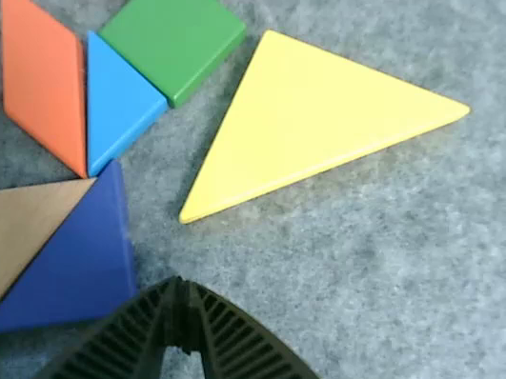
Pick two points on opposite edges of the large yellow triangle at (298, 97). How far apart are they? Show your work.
Real size ≈ 4.8 cm
Edges: (273, 31), (326, 168)
Size in pixels = √((326 - 273)² + (168 - 31)²) = 147 px
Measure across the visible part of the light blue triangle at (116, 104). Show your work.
Real size ≈ 2.4 cm
Edges: (88, 104), (166, 104)
Size in pixels = 166 - 88 = 78 px
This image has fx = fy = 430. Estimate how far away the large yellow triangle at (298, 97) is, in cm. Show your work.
Distance from the camera = focal length · real size / size in pixels = 430 · 4.8 / 147 = 14.0 cm
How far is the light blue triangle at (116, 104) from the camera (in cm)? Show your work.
Distance from the camera = focal length · real size / size in pixels = 430 · 2.4 / 78 = 13.2 cm
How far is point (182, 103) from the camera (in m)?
0.14
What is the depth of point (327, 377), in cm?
12.9
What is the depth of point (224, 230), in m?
0.14
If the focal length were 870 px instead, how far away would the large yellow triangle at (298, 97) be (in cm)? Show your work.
Distance from the camera = focal length · real size / size in pixels = 870 · 4.8 / 147 = 28.4 cm
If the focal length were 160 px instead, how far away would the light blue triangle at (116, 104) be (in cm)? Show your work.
Distance from the camera = focal length · real size / size in pixels = 160 · 2.4 / 78 = 4.9 cm
